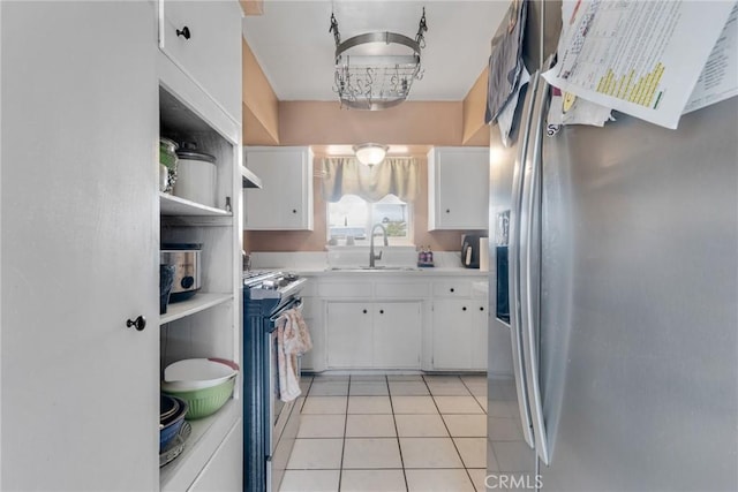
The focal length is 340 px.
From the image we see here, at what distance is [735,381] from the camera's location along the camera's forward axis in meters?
0.44

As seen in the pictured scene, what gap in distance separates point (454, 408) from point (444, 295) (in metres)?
0.91

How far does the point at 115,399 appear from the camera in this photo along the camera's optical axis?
2.15ft

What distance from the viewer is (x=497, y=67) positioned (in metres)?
1.18

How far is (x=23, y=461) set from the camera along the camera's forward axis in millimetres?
476

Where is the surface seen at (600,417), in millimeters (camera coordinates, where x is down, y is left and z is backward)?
(344, -462, -678)

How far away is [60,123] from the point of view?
53cm

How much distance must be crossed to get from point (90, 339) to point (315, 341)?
2438mm

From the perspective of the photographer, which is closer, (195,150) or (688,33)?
(688,33)

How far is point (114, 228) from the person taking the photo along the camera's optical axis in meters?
0.65

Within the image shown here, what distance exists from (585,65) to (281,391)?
1592mm

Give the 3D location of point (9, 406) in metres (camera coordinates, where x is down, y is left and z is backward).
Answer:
(0.22, 0.48, -0.46)

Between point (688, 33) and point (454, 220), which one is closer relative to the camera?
point (688, 33)

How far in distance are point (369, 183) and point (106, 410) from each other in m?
3.09

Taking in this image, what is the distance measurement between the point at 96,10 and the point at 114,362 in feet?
2.11

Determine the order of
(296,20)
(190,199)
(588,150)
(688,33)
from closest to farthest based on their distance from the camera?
(688,33) < (588,150) < (190,199) < (296,20)

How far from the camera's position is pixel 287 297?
1718 mm

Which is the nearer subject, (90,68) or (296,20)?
(90,68)

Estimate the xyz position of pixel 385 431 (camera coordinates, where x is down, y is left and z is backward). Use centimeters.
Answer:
(114, -10, -209)

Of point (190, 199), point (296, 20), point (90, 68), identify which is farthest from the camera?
point (296, 20)

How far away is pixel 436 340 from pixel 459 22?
2.36m

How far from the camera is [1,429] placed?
45 centimetres

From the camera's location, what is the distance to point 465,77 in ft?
8.93
